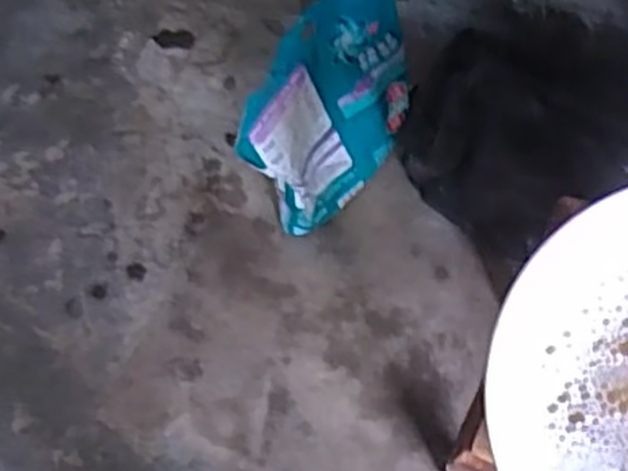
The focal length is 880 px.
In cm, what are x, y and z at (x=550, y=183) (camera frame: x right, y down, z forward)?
(30.4, -6.7, 111.7)

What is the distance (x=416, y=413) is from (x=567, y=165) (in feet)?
1.349

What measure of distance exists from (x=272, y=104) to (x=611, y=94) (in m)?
0.490

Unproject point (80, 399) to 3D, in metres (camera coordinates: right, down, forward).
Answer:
(-0.344, 0.245, 1.311)

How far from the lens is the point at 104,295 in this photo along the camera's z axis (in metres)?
1.347

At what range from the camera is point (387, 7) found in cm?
112.6

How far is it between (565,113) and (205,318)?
584mm

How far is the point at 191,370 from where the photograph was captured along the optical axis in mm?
1286

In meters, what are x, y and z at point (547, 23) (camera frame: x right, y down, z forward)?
(0.317, -0.286, 1.188)

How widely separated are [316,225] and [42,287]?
43.5cm

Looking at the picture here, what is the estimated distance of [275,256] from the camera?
1.311 m

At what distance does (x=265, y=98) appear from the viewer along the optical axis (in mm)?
1027

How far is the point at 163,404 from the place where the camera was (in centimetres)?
127.8

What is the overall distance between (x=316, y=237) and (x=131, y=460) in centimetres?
41.7

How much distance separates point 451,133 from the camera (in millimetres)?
1041

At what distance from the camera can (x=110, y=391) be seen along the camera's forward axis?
130.4cm

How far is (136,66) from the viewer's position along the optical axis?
4.801 ft

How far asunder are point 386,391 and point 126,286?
1.396 feet
